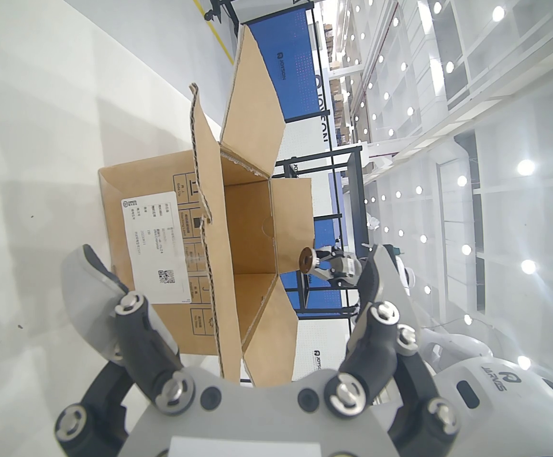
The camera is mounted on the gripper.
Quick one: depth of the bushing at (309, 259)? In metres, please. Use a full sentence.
The image puts the bushing at (309, 259) at a depth of 0.47 meters.

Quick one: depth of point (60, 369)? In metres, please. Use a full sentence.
The image puts point (60, 369) at a depth of 0.19 meters.

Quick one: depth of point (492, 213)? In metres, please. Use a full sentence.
The image puts point (492, 213) at a depth of 3.88 meters.

